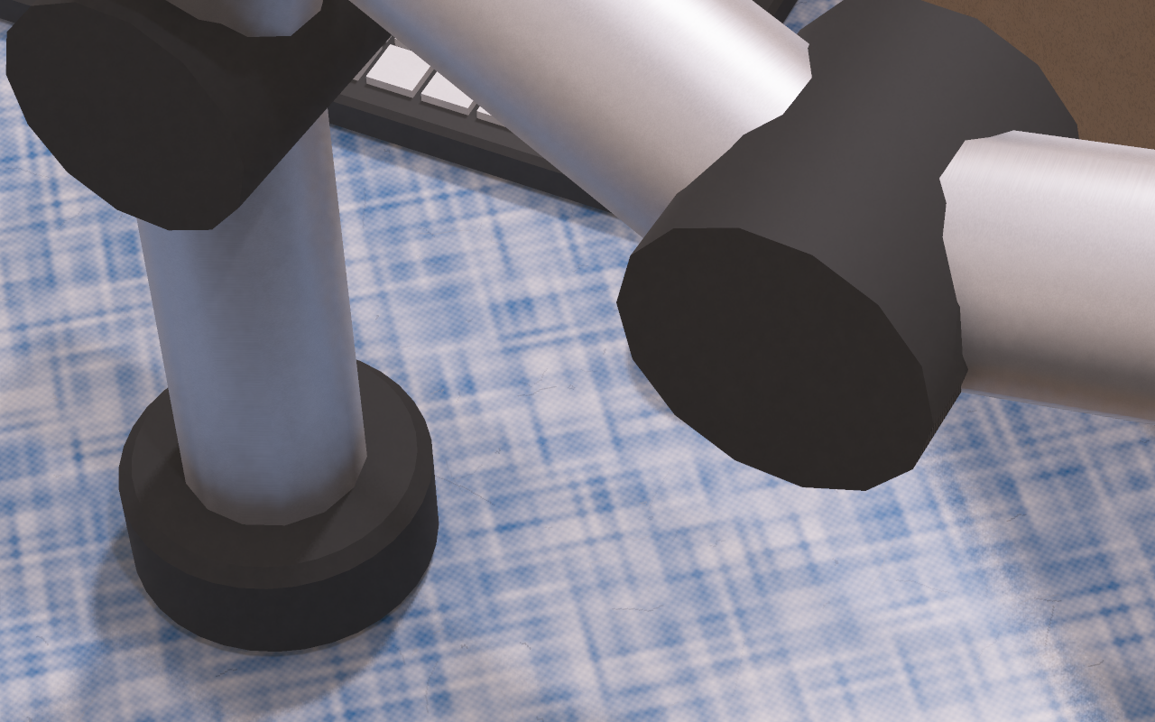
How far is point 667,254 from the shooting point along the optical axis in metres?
0.527

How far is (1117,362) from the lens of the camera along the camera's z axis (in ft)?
1.689

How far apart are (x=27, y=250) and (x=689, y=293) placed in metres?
0.397

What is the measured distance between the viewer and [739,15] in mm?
551

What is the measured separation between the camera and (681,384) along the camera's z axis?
551 mm

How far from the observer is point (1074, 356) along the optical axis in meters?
0.518

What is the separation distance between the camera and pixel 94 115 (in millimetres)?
654

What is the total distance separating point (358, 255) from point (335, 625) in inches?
5.72

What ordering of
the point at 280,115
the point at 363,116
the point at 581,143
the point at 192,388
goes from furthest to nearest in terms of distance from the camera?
1. the point at 363,116
2. the point at 192,388
3. the point at 280,115
4. the point at 581,143

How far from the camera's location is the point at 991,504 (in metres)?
0.810

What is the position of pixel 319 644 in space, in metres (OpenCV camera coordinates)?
(-0.068, 0.075, 0.777)

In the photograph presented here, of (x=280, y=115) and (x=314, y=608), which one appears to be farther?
(x=314, y=608)

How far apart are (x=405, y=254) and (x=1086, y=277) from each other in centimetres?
39.2

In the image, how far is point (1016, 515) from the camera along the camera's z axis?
807 millimetres

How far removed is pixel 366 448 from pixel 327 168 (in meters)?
0.111

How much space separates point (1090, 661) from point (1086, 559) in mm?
34

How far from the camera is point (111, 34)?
631 millimetres

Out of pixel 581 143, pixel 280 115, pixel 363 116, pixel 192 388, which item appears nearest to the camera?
pixel 581 143

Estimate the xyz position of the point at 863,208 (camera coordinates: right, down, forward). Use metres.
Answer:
(0.050, -0.027, 0.516)

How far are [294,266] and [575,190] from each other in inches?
7.84

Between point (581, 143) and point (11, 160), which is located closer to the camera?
point (581, 143)

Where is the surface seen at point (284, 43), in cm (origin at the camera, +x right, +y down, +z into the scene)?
(-6.4, -6.9, 64.3)

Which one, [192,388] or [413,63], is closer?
[192,388]
